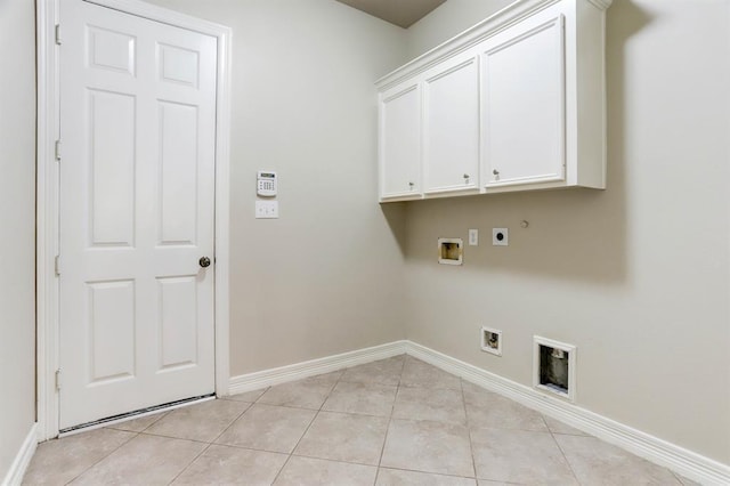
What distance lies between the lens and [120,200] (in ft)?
6.74

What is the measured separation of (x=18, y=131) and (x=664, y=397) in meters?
3.11

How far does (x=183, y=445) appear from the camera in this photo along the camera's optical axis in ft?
5.98

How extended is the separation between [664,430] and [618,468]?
0.92ft

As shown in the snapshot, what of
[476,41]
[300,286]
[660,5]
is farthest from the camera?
[300,286]

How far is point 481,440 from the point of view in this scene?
1.87 metres

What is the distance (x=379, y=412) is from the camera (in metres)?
2.17

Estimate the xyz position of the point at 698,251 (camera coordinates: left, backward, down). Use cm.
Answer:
(-143, -159, 4)

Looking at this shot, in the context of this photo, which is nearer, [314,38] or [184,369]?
[184,369]

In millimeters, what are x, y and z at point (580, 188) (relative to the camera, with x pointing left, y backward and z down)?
(-1156, -1994, -291)

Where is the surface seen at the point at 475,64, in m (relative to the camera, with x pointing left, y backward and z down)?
(-0.66, -2.22, -1.07)

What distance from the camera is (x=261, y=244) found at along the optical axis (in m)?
2.50

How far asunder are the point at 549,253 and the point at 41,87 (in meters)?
2.81

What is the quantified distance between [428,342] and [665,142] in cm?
202

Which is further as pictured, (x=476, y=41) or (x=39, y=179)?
(x=476, y=41)

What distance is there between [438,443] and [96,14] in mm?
2849

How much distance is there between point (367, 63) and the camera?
2971 mm

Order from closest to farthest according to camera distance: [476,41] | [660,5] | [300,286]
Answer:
[660,5]
[476,41]
[300,286]

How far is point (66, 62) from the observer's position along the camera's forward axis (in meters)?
1.90

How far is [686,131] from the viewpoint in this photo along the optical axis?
5.30 feet

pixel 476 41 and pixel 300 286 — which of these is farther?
pixel 300 286

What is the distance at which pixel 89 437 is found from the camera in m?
1.88

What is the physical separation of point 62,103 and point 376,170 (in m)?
2.00
